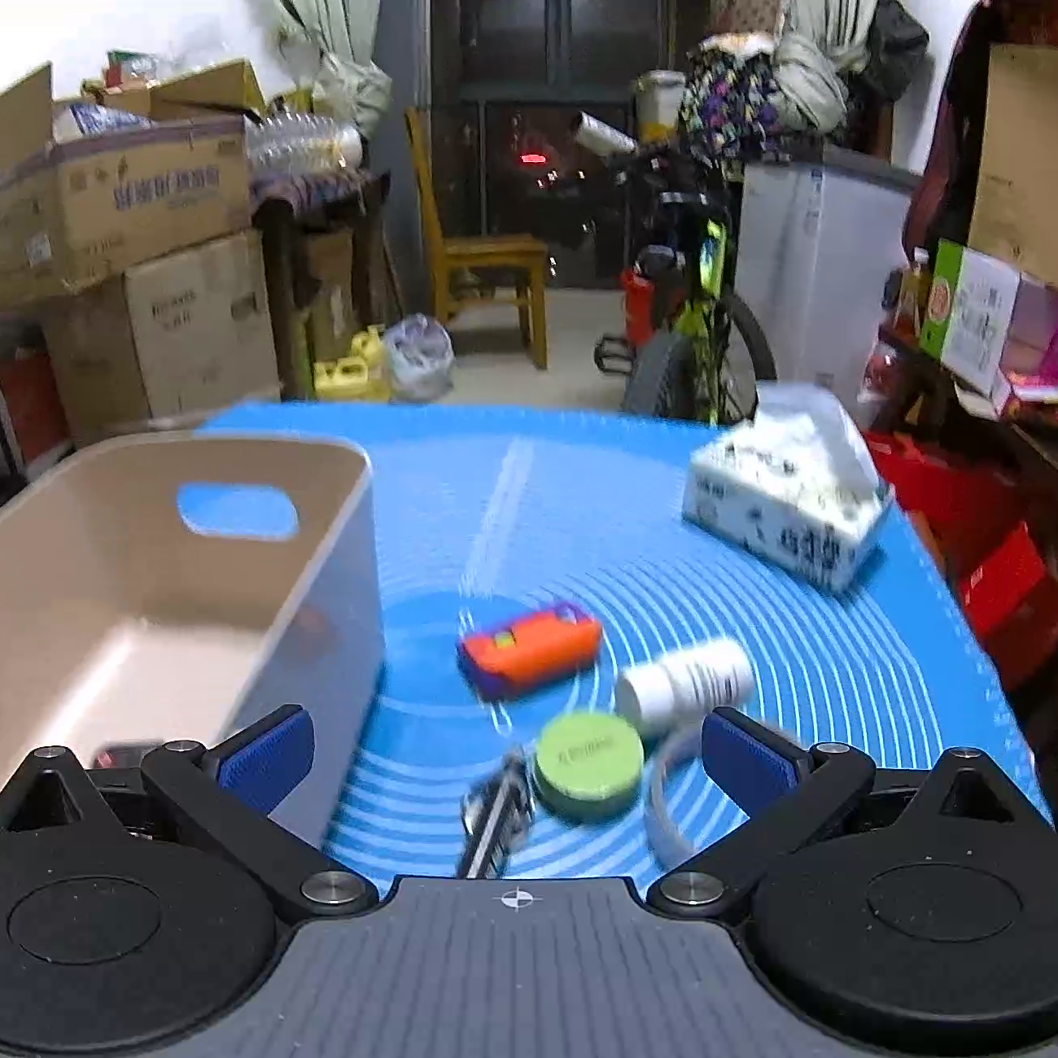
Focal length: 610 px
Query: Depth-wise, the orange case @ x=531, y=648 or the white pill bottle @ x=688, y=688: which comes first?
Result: The white pill bottle is the nearer one.
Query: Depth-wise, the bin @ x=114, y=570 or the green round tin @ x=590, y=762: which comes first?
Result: The green round tin is the nearer one.
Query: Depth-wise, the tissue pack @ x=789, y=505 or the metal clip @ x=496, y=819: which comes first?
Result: The metal clip is the nearer one.
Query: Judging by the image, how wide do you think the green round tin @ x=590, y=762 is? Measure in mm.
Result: Something like 48 mm.
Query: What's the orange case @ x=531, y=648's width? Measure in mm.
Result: I'd estimate 40 mm.
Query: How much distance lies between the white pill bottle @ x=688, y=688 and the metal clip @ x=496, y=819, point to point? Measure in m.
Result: Around 0.103 m, point to point.
